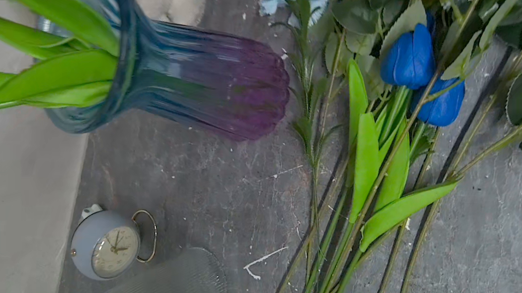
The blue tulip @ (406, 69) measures 35 millimetres across.
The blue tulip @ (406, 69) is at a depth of 242 millimetres.
